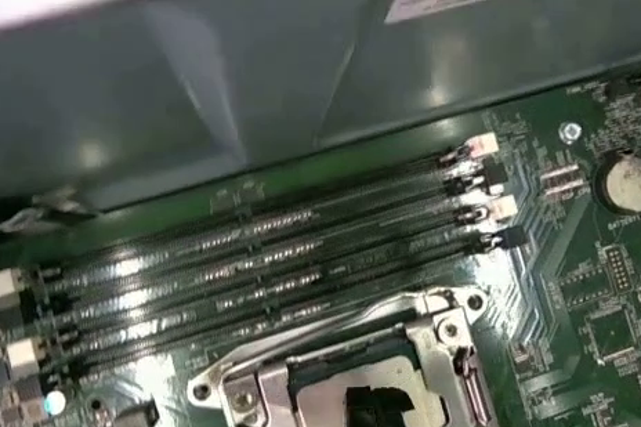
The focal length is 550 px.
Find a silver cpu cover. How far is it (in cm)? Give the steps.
Pixel: (279, 386)
Endpoints: (192, 403), (482, 372)
Span in the image = sqrt((482 - 192)^2 + (403 - 372)^2) = 292 px
Physical span: about 9.3 cm
Distance from the camera = focal length * physical span / span in the image = 550 * 9.3 / 292 = 17.5 cm
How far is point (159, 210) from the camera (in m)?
0.175
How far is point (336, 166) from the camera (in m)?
0.183
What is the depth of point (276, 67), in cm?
8.9
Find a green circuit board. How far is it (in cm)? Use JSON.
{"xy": [608, 289], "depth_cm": 19.3}
